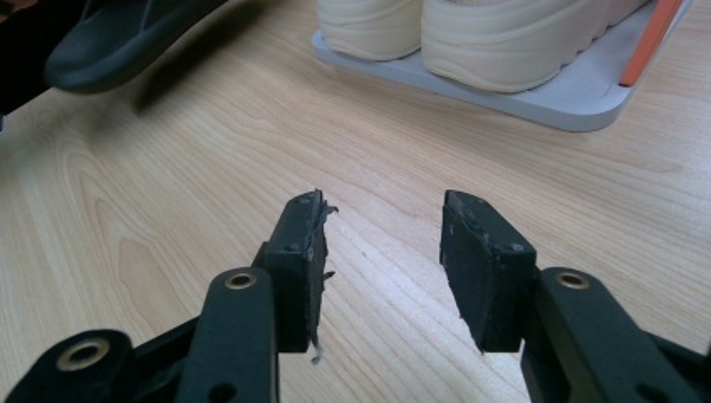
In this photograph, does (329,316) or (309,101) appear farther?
(309,101)

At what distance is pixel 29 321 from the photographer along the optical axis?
22.0 cm

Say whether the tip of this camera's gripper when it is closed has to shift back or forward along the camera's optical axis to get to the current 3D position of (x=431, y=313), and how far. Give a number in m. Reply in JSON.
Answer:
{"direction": "forward", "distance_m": 0.051}

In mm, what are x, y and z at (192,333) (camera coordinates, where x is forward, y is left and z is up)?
(67, 30, -24)

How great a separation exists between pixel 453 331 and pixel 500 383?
0.085 feet

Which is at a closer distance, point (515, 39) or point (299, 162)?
point (515, 39)

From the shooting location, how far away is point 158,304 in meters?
0.20

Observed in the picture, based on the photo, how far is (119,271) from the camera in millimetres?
226

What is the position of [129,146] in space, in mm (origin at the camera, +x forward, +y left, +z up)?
(309, 191, 46)

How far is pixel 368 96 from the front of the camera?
26.8 centimetres

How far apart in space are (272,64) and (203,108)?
73 mm

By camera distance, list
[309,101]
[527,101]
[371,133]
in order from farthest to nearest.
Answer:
[309,101], [371,133], [527,101]

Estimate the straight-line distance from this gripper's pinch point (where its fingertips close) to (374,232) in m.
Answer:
0.09

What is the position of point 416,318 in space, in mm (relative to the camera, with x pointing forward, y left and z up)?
(164, -28, -53)

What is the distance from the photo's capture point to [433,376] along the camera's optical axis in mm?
148

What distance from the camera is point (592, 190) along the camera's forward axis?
18.0 cm

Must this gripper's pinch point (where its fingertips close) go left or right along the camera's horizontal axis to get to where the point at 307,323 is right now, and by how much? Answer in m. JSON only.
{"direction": "left", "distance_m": 0.019}

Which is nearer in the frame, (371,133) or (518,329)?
(518,329)

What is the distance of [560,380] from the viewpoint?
63 mm

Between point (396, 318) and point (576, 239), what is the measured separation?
0.296ft

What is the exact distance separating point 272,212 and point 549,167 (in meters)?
0.16

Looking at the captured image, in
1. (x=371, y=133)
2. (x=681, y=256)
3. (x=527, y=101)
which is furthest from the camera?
(x=371, y=133)

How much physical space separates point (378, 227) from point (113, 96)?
1.111ft

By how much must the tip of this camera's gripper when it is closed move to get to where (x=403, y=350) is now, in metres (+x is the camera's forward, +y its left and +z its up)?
(0.045, -0.012, -0.058)

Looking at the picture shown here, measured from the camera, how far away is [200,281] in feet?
0.68

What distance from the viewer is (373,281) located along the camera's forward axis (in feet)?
0.59
